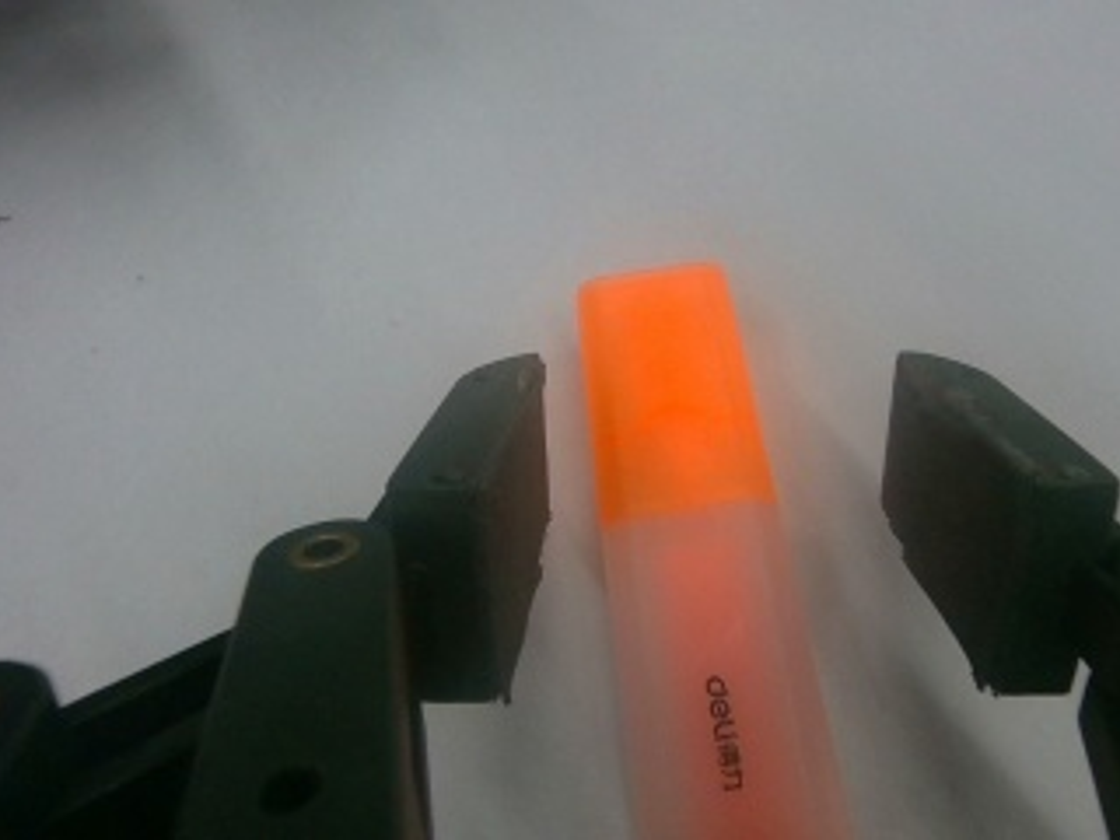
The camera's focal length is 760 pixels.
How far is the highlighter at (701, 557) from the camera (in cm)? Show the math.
Real span ≈ 2.6 cm
Edges: (603, 571), (790, 546)
Span in the image = √((790 − 603)² + (571 − 546)²) = 189 px
Depth = focal length × real span / span in the image = 760 × 2.6 / 189 = 10.5 cm
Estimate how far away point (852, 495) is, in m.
0.115
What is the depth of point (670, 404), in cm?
10.7
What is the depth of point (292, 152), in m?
0.155
